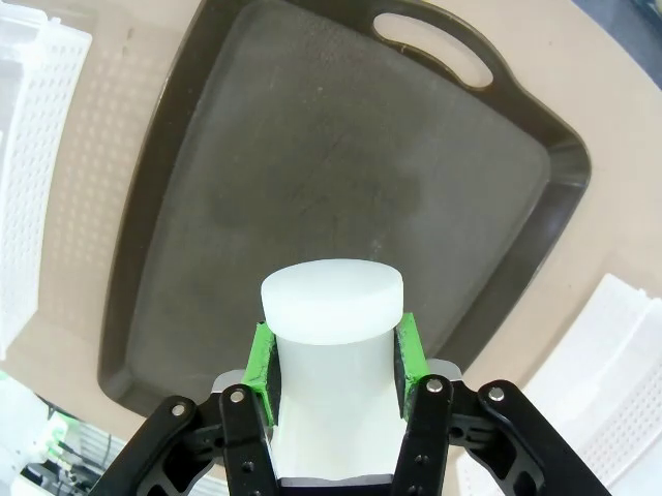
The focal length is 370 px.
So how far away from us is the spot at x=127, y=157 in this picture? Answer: 0.245 m
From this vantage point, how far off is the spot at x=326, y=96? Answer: 0.229 m
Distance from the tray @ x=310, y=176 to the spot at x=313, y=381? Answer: 0.159 m
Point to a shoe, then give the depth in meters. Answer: This photo doesn't show any shoe.
